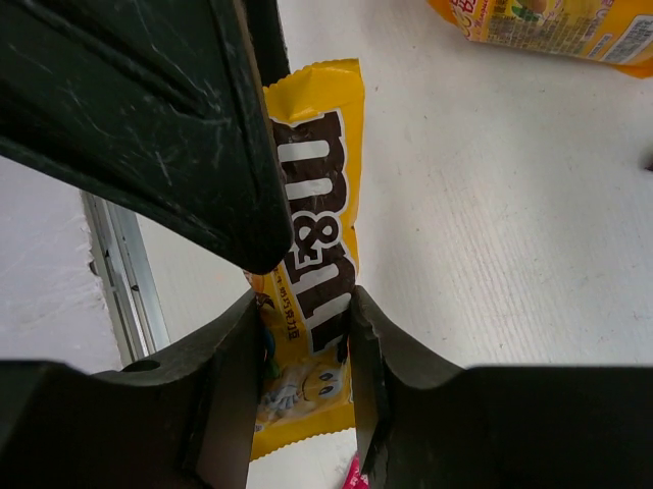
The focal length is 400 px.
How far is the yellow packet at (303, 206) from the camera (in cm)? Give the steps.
Real size ≈ 12.3 cm
Edges: (297, 440), (308, 66)
Apparent size = sqrt((308 - 297)^2 + (440 - 66)^2) = 374 px
Distance = focal length * real size / apparent size = 400 * 12.3 / 374 = 13.2 cm
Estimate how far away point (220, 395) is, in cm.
8.2
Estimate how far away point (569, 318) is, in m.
0.234
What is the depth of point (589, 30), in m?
0.190
